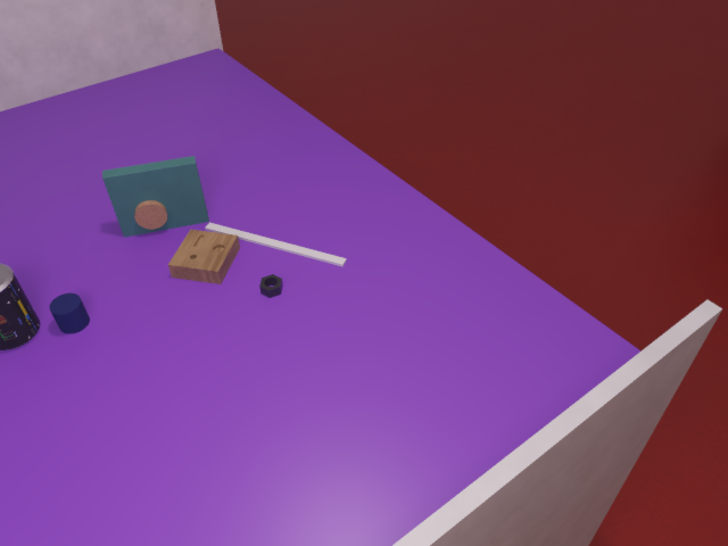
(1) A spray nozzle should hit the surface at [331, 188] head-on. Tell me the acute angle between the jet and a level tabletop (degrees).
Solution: About 90°
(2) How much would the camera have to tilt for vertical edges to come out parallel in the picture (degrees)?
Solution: About 43°
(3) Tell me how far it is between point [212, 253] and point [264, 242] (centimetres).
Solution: About 9.4 cm
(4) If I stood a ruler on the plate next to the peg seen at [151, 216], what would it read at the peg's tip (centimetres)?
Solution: About 1.1 cm
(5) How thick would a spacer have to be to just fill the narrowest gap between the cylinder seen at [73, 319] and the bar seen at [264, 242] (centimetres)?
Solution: About 24.6 cm
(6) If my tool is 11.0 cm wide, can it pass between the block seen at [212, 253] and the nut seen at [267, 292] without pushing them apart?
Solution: No
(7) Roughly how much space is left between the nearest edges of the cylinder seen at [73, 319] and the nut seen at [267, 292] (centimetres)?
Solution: About 25.7 cm
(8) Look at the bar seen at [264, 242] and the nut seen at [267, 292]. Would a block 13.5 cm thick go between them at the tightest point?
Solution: No
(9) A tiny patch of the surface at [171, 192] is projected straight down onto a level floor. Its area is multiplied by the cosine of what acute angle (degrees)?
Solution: About 90°
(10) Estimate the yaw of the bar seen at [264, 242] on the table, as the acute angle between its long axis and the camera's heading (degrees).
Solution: About 67°
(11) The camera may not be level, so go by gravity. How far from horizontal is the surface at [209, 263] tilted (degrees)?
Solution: About 0°
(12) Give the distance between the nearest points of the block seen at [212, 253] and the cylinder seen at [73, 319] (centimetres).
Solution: About 13.5 cm
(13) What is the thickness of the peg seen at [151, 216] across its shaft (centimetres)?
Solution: About 5.2 cm
